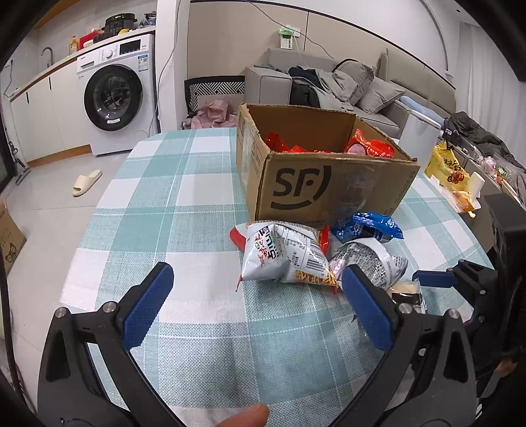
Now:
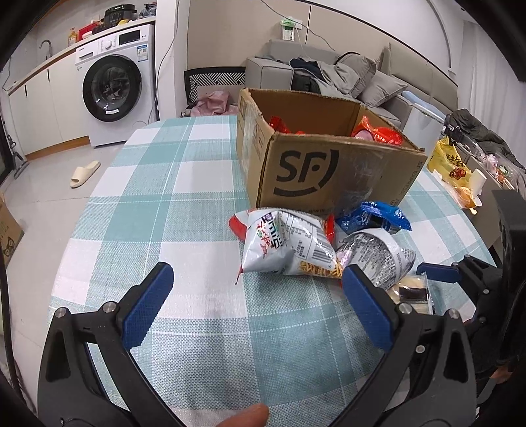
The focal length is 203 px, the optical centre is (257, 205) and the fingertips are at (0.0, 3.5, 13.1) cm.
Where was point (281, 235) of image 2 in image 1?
[277, 246]
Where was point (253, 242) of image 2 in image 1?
[251, 254]
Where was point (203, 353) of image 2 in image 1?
[206, 355]
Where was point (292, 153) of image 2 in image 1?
[287, 170]
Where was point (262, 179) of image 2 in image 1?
[260, 194]
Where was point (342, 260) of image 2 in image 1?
[335, 268]
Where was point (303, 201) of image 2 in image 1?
[299, 214]
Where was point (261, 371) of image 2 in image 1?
[260, 372]
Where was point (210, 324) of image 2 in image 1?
[212, 328]
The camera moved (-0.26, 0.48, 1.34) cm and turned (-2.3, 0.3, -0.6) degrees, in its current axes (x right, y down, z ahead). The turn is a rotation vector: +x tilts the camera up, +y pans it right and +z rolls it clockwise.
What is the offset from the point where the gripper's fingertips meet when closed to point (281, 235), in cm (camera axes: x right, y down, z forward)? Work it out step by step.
In image 1: (277, 246)
Lens distortion: small
Without the rotation = (277, 246) rotated by (2.3, -0.3, 0.6) degrees = (275, 238)
Parallax in x = 275 - 281 = -6 px, too small to triangulate
Estimated depth ~ 14.6 cm
Right of the camera = (x - centre x) * depth / focal length = (281 - 257) * 14.6 / 203 = 1.7 cm
Down from the camera = (y - centre y) * depth / focal length = (235 - 205) * 14.6 / 203 = 2.2 cm
Offset = (right, down, depth) - fingertips = (1.7, 2.2, 14.6) - (0.0, 3.5, 13.1) = (1.7, -1.3, 1.5) cm
Would the fingertips close on that exact spot? no
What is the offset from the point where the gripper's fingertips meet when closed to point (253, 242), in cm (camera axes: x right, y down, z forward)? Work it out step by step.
In image 1: (251, 254)
Lens distortion: small
Without the rotation = (251, 254) rotated by (2.3, -0.3, 0.6) degrees = (250, 245)
Parallax in x = 250 - 253 = -3 px, too small to triangulate
Estimated depth ~ 13.9 cm
Right of the camera = (x - centre x) * depth / focal length = (253 - 257) * 13.9 / 203 = -0.3 cm
Down from the camera = (y - centre y) * depth / focal length = (242 - 205) * 13.9 / 203 = 2.5 cm
Offset = (right, down, depth) - fingertips = (-0.3, 2.5, 13.9) - (0.0, 3.5, 13.1) = (-0.3, -1.0, 0.8) cm
Would the fingertips close on that exact spot? maybe
